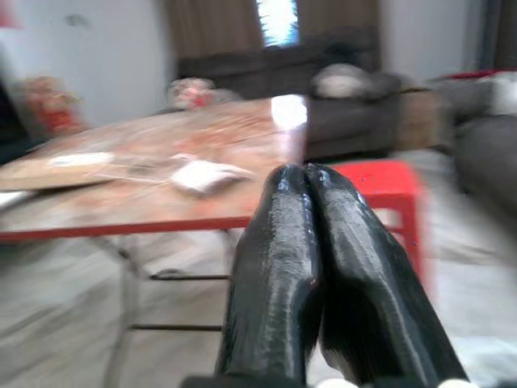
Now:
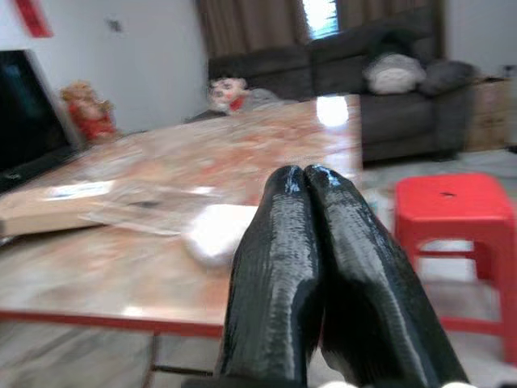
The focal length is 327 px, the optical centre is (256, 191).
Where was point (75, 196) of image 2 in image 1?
[75, 162]
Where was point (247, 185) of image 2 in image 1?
[214, 153]
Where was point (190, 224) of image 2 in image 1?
[173, 177]
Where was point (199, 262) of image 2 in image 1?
[184, 194]
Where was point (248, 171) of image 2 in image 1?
[213, 146]
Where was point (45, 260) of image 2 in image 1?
[62, 203]
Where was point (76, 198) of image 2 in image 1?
[76, 164]
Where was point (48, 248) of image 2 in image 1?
[60, 197]
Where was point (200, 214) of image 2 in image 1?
[180, 171]
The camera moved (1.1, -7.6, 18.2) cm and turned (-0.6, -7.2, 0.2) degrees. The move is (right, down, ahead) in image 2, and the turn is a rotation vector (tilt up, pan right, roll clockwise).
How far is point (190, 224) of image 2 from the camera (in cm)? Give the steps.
In image 1: (173, 177)
Lens distortion: small
With the camera's turn undone = (173, 177) rotated by (0.6, 7.2, -0.2) degrees = (216, 174)
Disparity in y = 174 - 224 = -50 px
Pixels from centre = 174 - 191 = -17 px
Depth = (focal length · move down - pixels from centre · move ahead) / disparity = (327 · (-7.6) - (-17) · 18.2) / (-50) = (-2485.2 - (-309.4)) / (-50) = -2175.8 / (-50) = 43.5 cm
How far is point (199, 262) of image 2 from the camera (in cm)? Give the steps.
In image 1: (184, 194)
Lens distortion: small
With the camera's turn undone = (184, 194) rotated by (0.6, 7.2, -0.2) degrees = (226, 191)
Disparity in y = 191 - 262 = -71 px
Pixels from centre = 191 - 191 = 0 px
Depth = (focal length · move down - pixels from centre · move ahead) / disparity = (327 · (-7.6) - 0 · 18.2) / (-71) = (-2485.2 - 0) / (-71) = -2485.2 / (-71) = 35.0 cm
